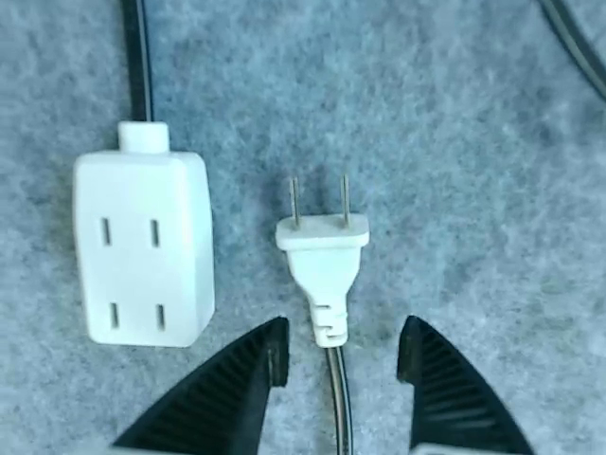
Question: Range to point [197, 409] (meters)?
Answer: 0.089 m

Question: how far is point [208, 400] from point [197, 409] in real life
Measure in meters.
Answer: 0.003 m

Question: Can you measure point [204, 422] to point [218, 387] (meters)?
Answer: 0.009 m

